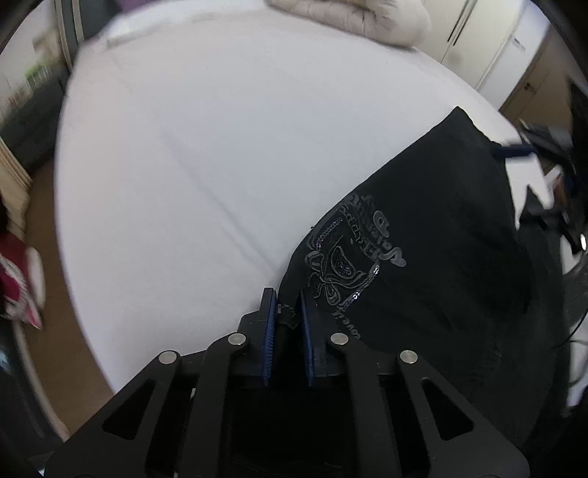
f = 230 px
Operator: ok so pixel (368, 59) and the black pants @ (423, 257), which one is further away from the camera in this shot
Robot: Pixel (368, 59)
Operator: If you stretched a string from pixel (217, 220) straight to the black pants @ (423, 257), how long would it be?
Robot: Approx. 16.9 centimetres
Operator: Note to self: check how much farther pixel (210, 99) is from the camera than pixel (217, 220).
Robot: Approx. 6.1 centimetres
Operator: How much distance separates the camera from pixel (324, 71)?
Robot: Approx. 29.7 centimetres
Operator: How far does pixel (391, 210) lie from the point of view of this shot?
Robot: Approx. 17.7 centimetres
